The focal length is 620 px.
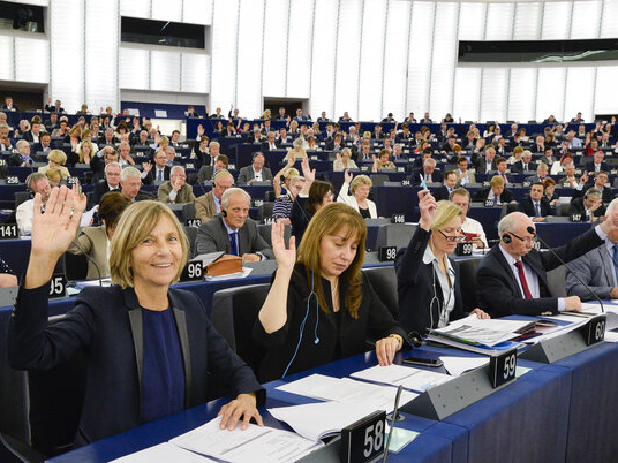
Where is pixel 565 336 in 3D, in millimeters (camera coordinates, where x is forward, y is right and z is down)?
(2097, 862, 355)

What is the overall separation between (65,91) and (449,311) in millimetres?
19211

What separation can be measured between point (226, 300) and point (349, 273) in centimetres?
45

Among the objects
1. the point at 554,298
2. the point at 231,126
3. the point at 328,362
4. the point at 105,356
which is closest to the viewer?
the point at 105,356

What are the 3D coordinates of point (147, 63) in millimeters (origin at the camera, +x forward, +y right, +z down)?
(20807, -5478, -5671)

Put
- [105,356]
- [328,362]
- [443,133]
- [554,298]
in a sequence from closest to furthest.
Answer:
[105,356] < [328,362] < [554,298] < [443,133]

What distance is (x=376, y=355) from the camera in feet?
6.68

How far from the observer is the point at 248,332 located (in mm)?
2235

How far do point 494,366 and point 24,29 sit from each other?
20.9 metres

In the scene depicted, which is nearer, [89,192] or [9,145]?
[89,192]

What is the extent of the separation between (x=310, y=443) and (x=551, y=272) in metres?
2.62

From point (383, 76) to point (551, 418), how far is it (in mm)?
22214

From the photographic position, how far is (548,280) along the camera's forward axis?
3404 mm

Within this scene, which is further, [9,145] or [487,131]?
[487,131]

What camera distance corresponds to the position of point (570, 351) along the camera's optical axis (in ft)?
6.76

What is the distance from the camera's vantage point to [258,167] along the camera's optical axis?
9.76m

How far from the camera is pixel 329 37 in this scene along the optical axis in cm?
2222

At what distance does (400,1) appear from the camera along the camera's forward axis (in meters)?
22.7

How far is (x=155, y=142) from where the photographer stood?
13.5 metres

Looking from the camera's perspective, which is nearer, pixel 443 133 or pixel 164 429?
pixel 164 429

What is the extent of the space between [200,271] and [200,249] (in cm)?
107

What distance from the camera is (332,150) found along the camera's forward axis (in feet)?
45.8

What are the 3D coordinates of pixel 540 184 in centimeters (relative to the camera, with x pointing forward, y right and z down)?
(773, 287, -58)
